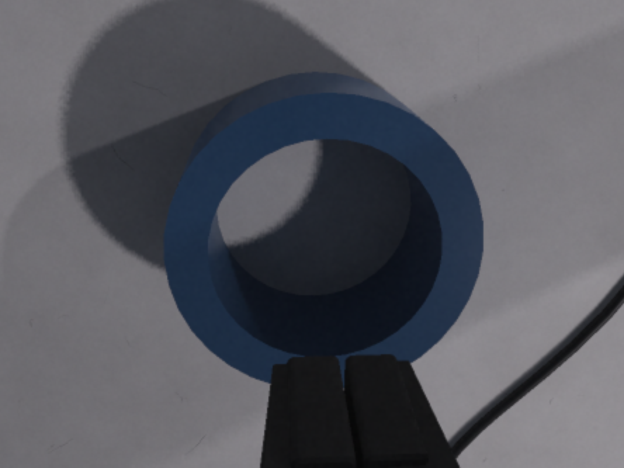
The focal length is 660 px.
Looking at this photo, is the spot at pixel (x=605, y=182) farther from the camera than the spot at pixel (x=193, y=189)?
Yes.
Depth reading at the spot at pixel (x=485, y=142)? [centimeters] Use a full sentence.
The distance between the camera and the spot at pixel (x=485, y=142) comes out to 25.3 cm.
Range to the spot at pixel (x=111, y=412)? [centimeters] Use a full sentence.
The distance from the camera to the spot at pixel (x=111, y=412) is 28.3 cm.
